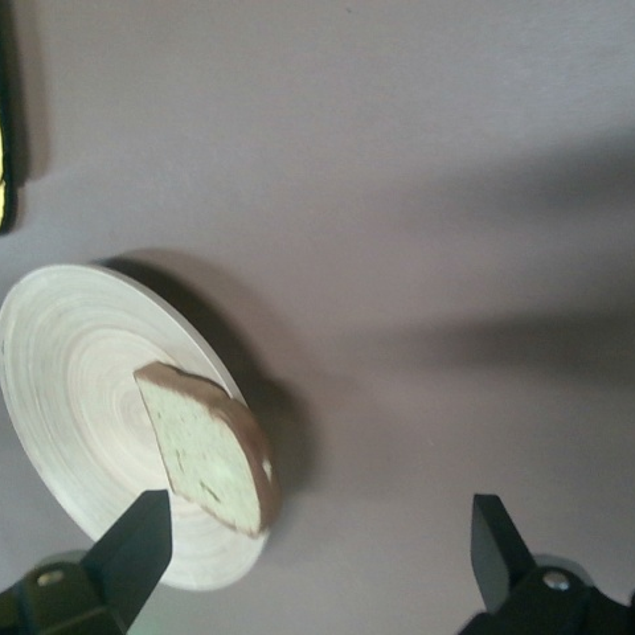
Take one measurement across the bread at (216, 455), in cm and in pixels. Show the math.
Physical size ≈ 12.0 cm
Endpoints: (189, 374), (242, 532)
Size in pixels = √((242 − 189)² + (532 − 374)²) = 167 px
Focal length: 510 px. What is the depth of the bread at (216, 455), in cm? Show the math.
Distance from the camera = focal length × physical size ÷ size in pixels = 510 × 12.0 ÷ 167 = 36.6 cm
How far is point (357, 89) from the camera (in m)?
0.28
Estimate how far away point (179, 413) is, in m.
0.37
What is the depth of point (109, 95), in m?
0.36
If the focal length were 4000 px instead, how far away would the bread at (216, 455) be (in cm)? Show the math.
Distance from the camera = focal length × physical size ÷ size in pixels = 4000 × 12.0 ÷ 167 = 287.4 cm
